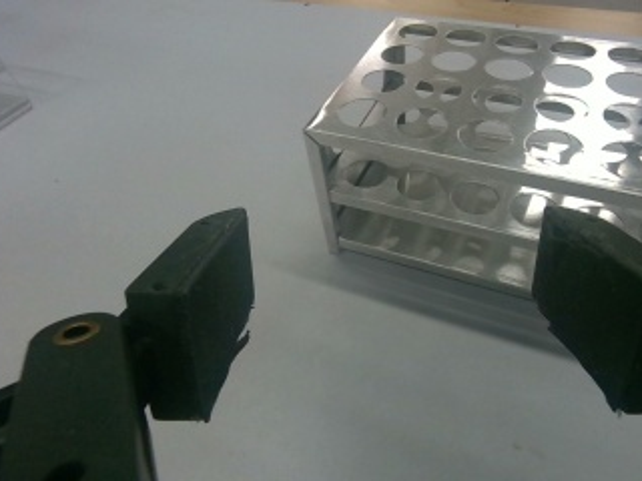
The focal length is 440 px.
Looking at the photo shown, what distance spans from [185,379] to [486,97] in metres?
0.14

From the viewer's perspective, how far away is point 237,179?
0.26 meters

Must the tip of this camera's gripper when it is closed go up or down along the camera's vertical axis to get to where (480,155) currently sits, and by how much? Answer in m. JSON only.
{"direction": "up", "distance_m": 0.035}

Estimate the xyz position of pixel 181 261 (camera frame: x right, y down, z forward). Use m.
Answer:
(-0.024, 0.004, 0.079)

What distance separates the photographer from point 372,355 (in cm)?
17.8

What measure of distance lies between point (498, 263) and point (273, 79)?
235 millimetres

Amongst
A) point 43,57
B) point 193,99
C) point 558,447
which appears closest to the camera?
point 558,447

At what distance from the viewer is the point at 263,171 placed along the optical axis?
0.27 metres

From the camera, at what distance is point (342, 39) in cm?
37.1

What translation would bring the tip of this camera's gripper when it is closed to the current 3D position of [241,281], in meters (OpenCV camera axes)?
(-0.036, 0.002, -0.016)

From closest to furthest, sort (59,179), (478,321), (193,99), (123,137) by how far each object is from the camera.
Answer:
(478,321) < (59,179) < (123,137) < (193,99)

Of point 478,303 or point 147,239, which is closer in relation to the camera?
point 478,303

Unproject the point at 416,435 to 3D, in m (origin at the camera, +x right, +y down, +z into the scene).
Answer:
(0.035, 0.071, 0.155)

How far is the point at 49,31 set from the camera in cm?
45.4

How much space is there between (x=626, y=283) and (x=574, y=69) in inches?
5.24

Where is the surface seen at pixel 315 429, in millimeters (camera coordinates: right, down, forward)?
(-2, 70, 162)

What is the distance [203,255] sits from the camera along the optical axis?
80 mm

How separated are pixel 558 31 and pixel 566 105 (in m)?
0.29

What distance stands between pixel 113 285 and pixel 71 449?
0.19m

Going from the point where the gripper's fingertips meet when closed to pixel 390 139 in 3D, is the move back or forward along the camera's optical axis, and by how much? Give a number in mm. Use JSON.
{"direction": "forward", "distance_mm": 41}

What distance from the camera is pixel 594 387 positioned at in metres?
0.16

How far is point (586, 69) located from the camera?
0.543 feet

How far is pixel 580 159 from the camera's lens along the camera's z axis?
132mm

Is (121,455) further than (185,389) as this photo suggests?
No

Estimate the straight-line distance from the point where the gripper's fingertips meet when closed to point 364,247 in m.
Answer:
0.09

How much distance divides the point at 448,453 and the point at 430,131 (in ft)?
0.38

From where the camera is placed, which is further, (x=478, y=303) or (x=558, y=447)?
(x=478, y=303)
